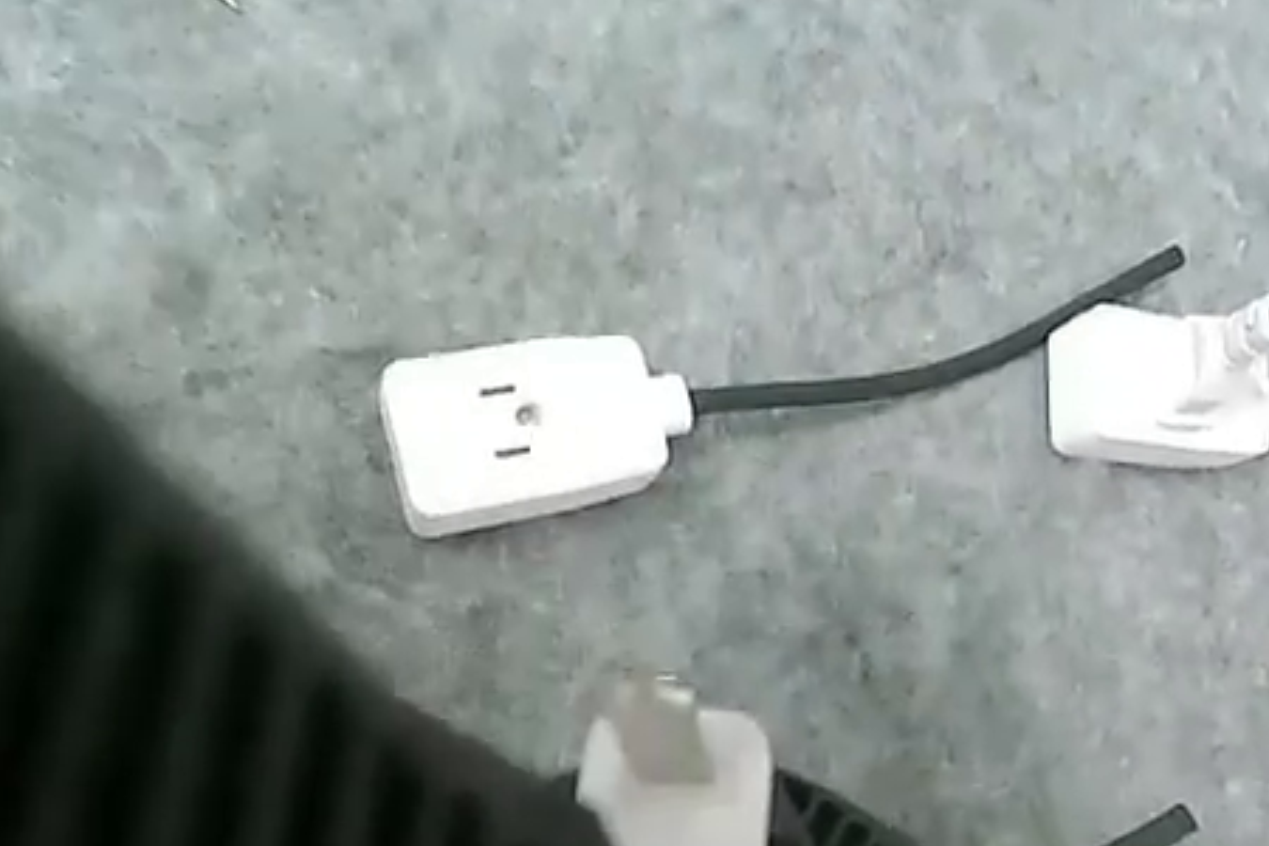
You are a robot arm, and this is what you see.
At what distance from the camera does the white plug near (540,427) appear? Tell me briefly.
Relative to the camera, the white plug near (540,427) sits at a depth of 0.233m.
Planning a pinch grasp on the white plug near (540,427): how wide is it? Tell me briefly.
The white plug near (540,427) measures 0.032m across.
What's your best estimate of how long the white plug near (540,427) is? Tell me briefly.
A ruler laid along the white plug near (540,427) would read about 0.056m.
